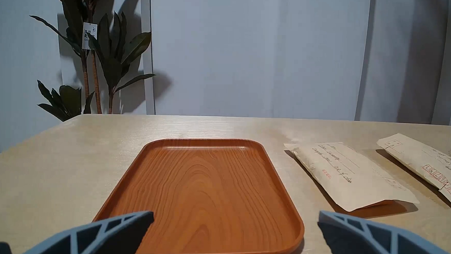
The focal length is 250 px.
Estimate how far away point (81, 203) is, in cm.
23.4
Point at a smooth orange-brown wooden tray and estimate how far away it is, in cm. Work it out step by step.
Location: (215, 194)
Opposite edges: (105, 201), (290, 199)
Span in pixels = √((290 - 105)² + (201 - 199)²) = 185 px
True span ≈ 17.2 cm
Distance from the camera = focal length × true span / span in pixels = 250 × 17.2 / 185 = 23.2 cm
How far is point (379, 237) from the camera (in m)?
0.08
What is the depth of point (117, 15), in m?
1.26
